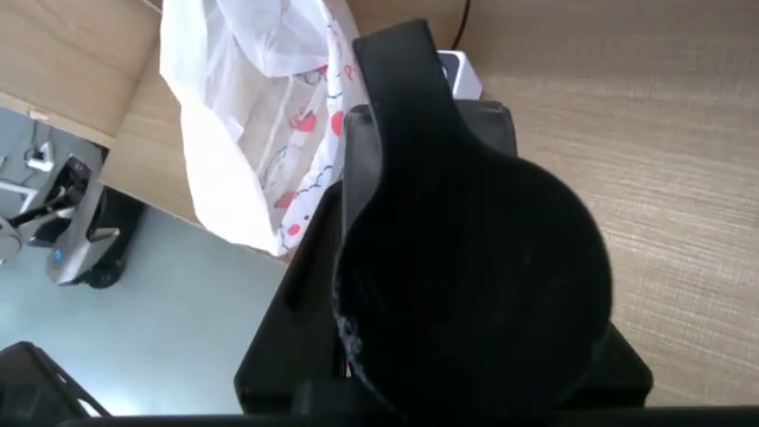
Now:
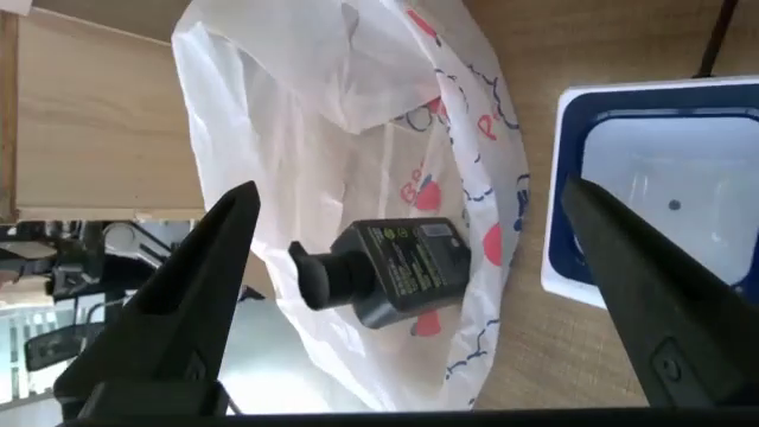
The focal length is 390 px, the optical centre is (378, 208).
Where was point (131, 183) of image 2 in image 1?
[37, 81]
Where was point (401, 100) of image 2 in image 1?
[303, 63]
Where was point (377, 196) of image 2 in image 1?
[272, 123]
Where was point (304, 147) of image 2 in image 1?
[228, 76]
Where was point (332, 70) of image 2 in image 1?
[264, 31]
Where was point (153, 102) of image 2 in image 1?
[87, 22]
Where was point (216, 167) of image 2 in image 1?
[173, 50]
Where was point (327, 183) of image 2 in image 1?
[237, 109]
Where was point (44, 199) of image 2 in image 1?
out of view
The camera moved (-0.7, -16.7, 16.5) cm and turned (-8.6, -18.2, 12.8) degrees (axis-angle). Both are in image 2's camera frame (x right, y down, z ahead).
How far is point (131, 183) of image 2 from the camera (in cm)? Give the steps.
In image 1: (37, 81)
Lens distortion: small
Without the rotation = (37, 81) rotated by (8.6, 18.2, -12.8) degrees = (182, 101)
Shift in y = 101 − 183 = -82 px
Pixels from centre = 101 − 208 = -107 px
Depth = (focal length × move down − pixels from centre × move ahead) / shift = (390 × (-16.7) − (-107) × 16.5) / (-82) = (-6513 − (-1765.5)) / (-82) = -4747.5 / (-82) = 57.9 cm
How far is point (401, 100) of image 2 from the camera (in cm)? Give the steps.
In image 1: (303, 63)
Lens distortion: small
Without the rotation = (303, 63) rotated by (8.6, 18.2, -12.8) degrees = (388, 4)
Shift in y = 4 − 100 = -96 px
Pixels from centre = 4 − 208 = -204 px
Depth = (focal length × move down − pixels from centre × move ahead) / shift = (390 × (-16.7) − (-204) × 16.5) / (-96) = (-6513 − (-3366)) / (-96) = -3147 / (-96) = 32.8 cm
